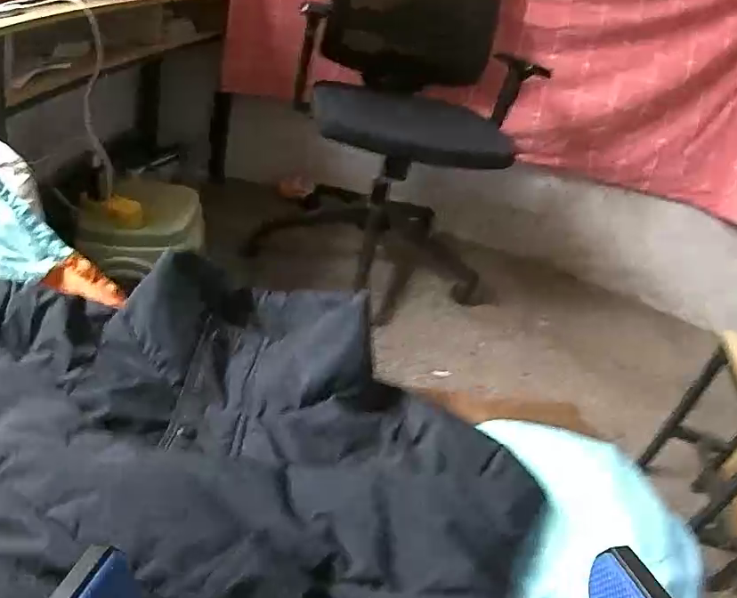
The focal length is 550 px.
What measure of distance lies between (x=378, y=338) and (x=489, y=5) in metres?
0.97

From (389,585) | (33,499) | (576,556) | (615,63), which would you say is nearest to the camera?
(33,499)

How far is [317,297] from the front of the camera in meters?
0.52

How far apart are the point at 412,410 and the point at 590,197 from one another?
147.2cm

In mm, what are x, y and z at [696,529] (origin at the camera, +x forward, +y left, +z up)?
(811, -613, -398)

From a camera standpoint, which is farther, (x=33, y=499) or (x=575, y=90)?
(x=575, y=90)

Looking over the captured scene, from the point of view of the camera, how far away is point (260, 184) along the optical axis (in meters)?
1.88

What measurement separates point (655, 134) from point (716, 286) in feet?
2.00

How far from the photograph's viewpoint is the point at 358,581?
0.31 metres

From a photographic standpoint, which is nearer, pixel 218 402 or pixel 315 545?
pixel 315 545

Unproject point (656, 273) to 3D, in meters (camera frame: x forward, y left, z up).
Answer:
(1.743, -1.009, 0.122)

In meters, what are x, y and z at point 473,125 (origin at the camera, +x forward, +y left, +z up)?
(1.293, -0.257, 0.434)

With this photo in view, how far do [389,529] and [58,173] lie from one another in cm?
150.8

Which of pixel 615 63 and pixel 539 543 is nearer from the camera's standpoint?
pixel 539 543

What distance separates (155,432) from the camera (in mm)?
396

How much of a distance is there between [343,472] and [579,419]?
0.28 metres

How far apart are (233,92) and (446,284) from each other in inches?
35.15

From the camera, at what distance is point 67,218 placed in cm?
95.7

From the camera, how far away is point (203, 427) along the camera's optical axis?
411 millimetres

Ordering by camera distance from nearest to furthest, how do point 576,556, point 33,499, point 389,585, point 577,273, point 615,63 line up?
1. point 33,499
2. point 389,585
3. point 576,556
4. point 615,63
5. point 577,273

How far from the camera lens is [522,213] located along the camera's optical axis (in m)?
1.76

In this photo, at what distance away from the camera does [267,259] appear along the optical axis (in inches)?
59.57

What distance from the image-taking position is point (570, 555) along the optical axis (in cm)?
39.2
